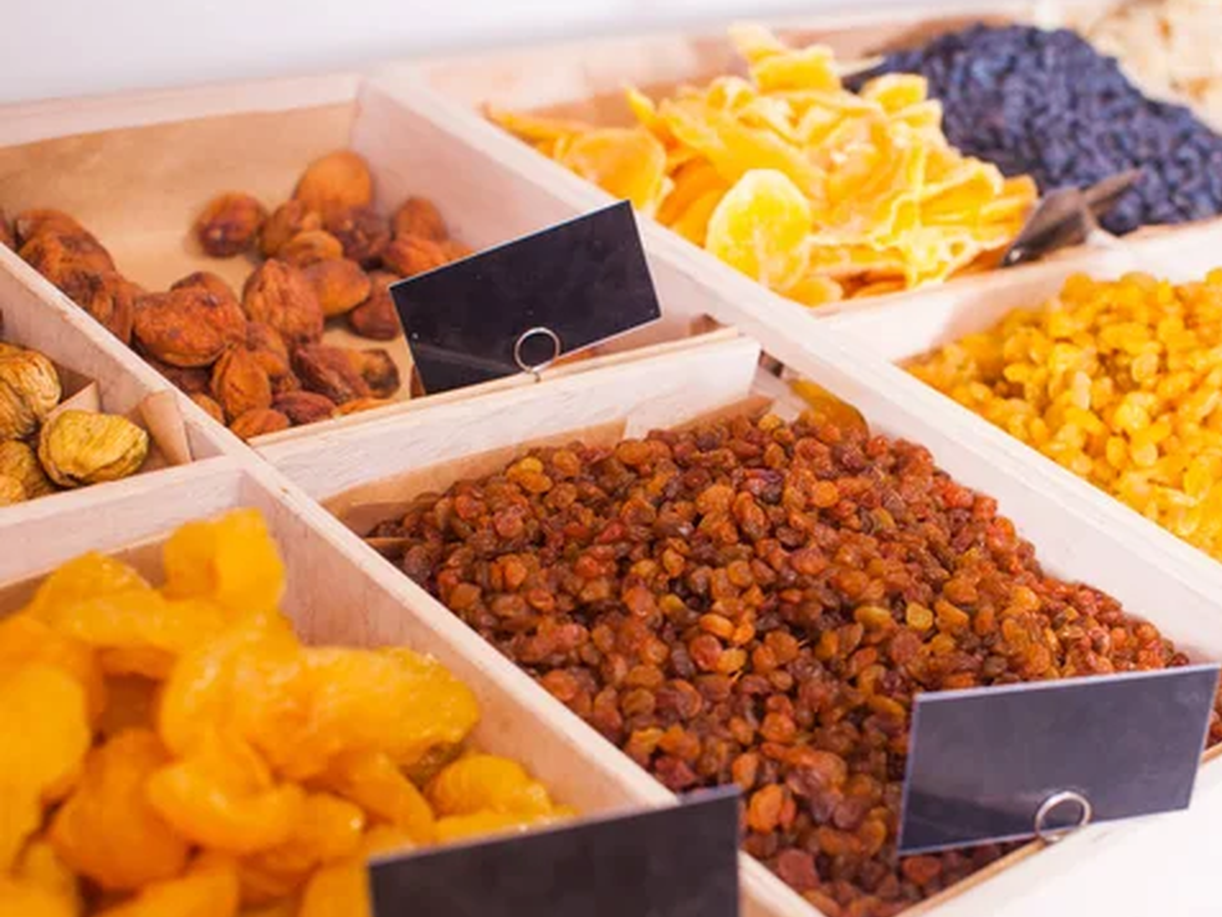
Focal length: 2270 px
Does the yellow dried fruit at 119,818 have a width larger than 22 mm? Reply YES or NO.
YES.
What's the grasp width for the orange dried fruit at 226,797? In mm, please.
43 mm.
What's your best estimate of how long the blank price tag at 1051,756 is? In mm, please.
98 mm.
